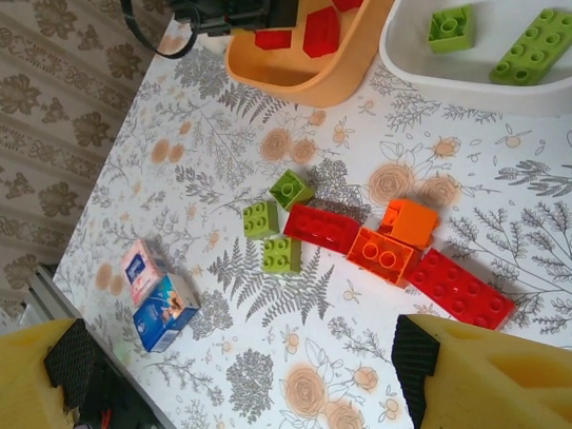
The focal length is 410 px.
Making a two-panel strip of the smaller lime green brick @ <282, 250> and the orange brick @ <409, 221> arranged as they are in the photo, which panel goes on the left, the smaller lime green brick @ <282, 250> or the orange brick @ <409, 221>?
the smaller lime green brick
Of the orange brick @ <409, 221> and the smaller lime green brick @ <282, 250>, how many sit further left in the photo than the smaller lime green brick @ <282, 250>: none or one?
none
